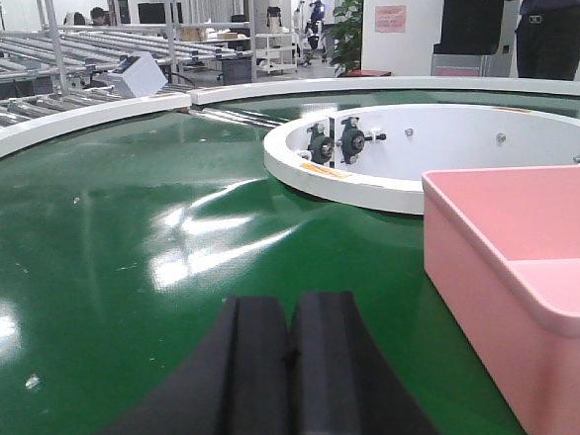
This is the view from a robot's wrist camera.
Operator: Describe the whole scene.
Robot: A shiny dark green surface with a curved white border fills most of the view, and a pink container stands on it at the right. Dark, blurry gripper fingers reach in from the bottom. Behind are metal rails, white panels and a leafy plant.
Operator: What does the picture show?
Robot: A pink open-topped container sits on a glossy green surface with a raised white rim, with dark gripper fingers in the foreground.
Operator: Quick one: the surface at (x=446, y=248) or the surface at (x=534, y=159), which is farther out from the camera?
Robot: surface at (x=534, y=159)
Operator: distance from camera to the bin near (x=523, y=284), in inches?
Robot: 11.3
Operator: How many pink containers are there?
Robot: There is one pink container.
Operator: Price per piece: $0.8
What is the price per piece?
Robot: $0.8 per piece
